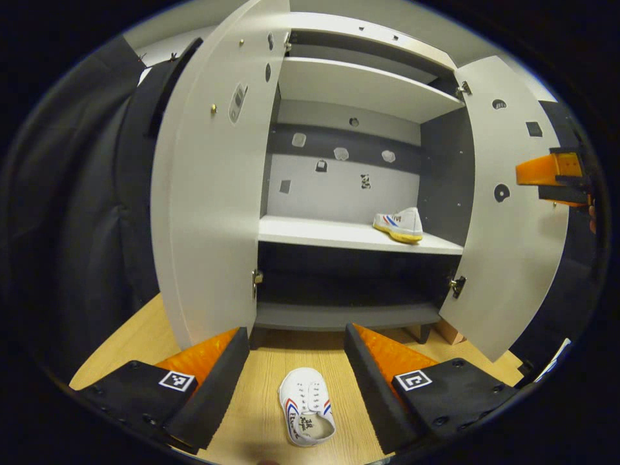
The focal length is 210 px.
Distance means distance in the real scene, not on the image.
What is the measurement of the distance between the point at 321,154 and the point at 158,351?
0.746 meters

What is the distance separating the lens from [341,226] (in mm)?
530

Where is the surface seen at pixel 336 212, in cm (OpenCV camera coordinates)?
(8.1, -6.9, 62.9)

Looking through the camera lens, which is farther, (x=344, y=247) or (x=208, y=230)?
(x=344, y=247)

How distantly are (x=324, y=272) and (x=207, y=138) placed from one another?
22.84 inches

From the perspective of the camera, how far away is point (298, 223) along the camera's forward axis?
50.5 cm

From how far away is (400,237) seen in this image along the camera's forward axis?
0.389 m

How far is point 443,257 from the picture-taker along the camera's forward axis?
470 mm

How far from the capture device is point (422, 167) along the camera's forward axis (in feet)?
1.957

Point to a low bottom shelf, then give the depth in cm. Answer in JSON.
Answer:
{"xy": [336, 316], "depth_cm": 40.5}

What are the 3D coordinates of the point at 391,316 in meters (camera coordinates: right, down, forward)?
(0.191, 0.216, 0.413)

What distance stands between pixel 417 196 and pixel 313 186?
1.186ft

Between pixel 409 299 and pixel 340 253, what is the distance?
262mm

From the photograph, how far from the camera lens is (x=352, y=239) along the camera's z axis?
0.382 metres

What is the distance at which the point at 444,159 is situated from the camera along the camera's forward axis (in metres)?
0.489

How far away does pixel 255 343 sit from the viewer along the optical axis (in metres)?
0.393

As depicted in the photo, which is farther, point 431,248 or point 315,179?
point 315,179

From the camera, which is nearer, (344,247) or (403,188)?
(344,247)
